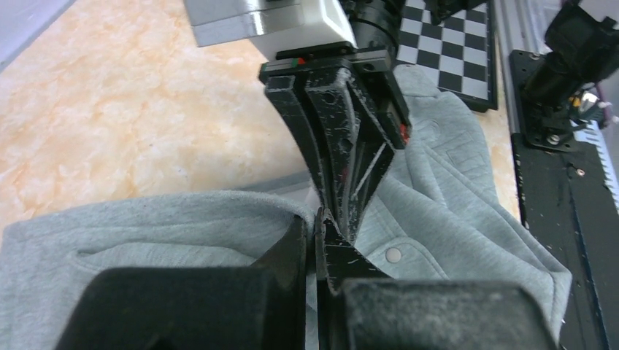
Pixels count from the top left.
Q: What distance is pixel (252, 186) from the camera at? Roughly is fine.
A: 37 cm.
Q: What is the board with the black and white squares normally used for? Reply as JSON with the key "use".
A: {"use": "as a calibration target for cameras, or as a checkered game board"}
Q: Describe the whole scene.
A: A black and grey robot gripper reaches down to a piece of grey fabric lying on a table with a mottled cream and tan surface. Another set of dark gripper fingers sticks up from the bottom edge of the photo. A checkered board and some black equipment can be seen toward the upper right.
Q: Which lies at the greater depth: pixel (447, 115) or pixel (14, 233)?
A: Pixel (447, 115).
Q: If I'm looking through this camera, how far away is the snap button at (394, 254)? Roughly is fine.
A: 31 cm.
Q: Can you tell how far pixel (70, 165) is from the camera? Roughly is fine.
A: 36 cm.
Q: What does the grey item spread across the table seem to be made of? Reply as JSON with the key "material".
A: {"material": "fabric"}
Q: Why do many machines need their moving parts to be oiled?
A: Oil reduces friction between the parts, so they wear less and run more smoothly.
